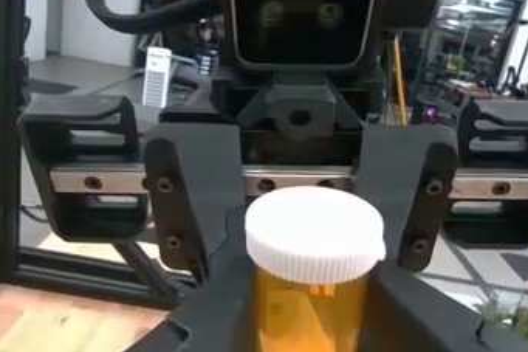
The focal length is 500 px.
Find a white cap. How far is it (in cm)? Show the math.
Location: (313, 225)
Endpoints: (246, 234), (383, 234)
Apparent size = 383 − 246 = 137 px
Real size ≈ 2.6 cm
Depth = focal length × real size / apparent size = 500 × 2.6 / 137 = 9.5 cm
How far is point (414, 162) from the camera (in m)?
0.152
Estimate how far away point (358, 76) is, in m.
0.174
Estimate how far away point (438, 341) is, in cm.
7.0
